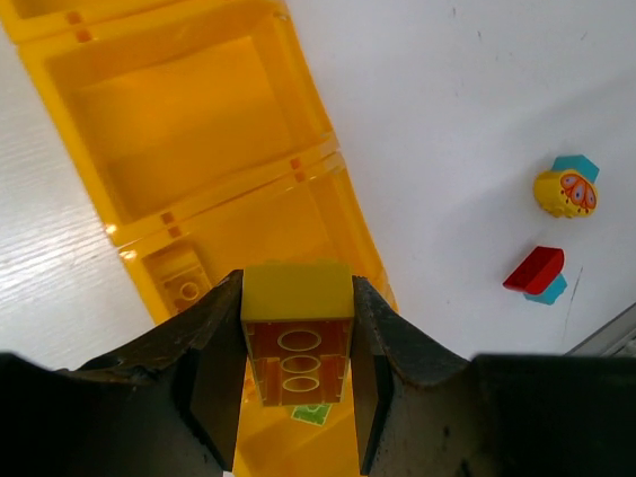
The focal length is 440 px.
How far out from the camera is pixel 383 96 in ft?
1.317

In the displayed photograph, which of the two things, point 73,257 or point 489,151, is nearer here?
point 73,257

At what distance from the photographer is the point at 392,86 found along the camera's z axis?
0.404 m

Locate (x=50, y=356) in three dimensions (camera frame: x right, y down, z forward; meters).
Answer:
(-0.193, 0.086, 0.317)

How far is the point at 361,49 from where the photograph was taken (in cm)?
39.0

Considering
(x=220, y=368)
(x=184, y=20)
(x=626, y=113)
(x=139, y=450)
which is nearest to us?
(x=139, y=450)

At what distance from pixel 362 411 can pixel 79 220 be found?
0.949 feet

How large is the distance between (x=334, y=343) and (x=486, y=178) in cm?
36.9

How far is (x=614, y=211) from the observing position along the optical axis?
1.734 ft

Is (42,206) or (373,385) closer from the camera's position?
(373,385)

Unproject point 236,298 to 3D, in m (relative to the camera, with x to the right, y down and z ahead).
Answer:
(-0.022, 0.016, 0.121)

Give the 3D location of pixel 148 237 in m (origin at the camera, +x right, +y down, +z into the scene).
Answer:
(-0.101, -0.001, 0.264)

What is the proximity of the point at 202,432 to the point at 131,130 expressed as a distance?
0.950 feet

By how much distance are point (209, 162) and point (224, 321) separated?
26.2 cm

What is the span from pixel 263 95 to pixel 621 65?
17.38 inches

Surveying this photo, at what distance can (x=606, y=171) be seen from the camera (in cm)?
51.8

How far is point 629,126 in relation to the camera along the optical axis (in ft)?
1.732

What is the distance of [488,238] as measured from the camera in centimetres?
45.9

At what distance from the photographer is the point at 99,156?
1.040ft

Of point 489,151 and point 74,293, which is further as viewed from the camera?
point 489,151

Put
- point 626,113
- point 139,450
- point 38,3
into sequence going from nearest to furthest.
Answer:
point 139,450 → point 38,3 → point 626,113

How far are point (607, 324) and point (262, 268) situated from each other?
1.857 feet

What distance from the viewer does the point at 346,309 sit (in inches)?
4.82
